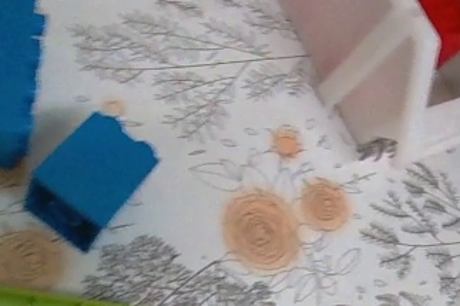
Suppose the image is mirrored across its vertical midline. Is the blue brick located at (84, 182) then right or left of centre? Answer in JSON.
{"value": "right"}
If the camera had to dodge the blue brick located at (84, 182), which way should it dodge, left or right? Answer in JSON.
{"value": "right"}
